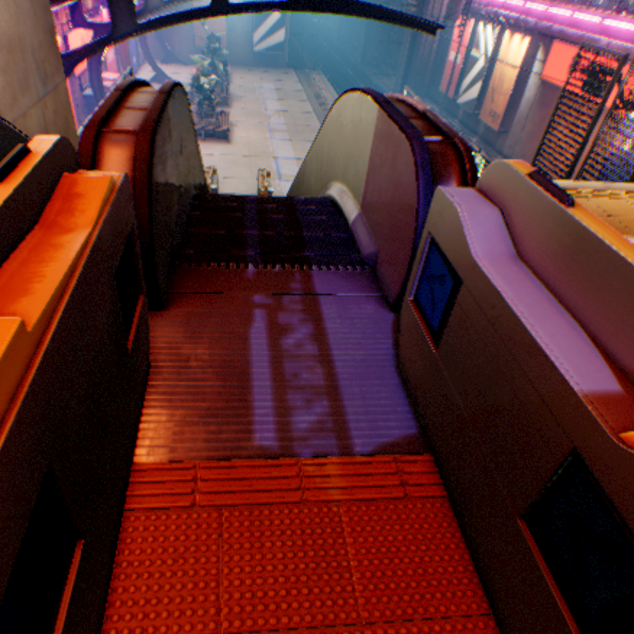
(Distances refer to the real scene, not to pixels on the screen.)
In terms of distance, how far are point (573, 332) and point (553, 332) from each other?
0.24 feet

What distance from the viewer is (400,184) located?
3.19 meters

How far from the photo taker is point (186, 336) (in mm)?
2809

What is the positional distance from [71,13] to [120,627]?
80.0ft

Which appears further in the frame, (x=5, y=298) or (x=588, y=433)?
(x=588, y=433)

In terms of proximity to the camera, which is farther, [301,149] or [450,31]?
[450,31]

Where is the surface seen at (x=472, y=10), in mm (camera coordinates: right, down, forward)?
(9595, -18912, 31579)

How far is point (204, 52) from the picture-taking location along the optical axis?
32.2 metres

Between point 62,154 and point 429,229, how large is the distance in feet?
5.52

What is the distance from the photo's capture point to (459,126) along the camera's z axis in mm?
32800

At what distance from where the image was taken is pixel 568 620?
1.35m

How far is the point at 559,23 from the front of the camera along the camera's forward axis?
2421cm

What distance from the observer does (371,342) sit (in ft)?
9.77

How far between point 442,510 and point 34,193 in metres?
2.06

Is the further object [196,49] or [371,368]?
[196,49]

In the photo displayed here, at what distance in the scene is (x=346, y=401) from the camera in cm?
254

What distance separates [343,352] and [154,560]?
1587mm

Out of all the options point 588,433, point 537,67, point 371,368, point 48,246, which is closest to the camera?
point 588,433

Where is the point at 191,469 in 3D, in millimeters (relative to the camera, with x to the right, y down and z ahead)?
(-586, 717, 2066)

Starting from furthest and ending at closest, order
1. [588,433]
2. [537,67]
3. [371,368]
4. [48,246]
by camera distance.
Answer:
[537,67], [371,368], [48,246], [588,433]

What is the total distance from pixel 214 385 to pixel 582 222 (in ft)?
6.01

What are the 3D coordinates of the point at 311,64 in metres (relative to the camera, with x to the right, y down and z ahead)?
(-0.67, -23.66, 46.51)

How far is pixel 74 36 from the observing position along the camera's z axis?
69.1 feet
